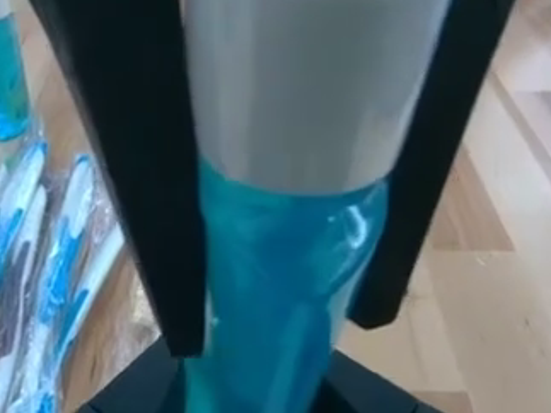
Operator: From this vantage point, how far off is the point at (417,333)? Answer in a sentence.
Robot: Relative to the camera, the point at (417,333) sits at a depth of 9.2 in.
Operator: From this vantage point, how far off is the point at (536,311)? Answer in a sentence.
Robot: Relative to the camera, the point at (536,311) sits at a depth of 9.8 in.
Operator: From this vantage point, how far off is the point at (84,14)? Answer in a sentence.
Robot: Relative to the camera, the point at (84,14) sits at a depth of 1.8 in.
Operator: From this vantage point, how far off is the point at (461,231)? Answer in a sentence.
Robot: Relative to the camera, the point at (461,231) sits at a depth of 11.1 in.
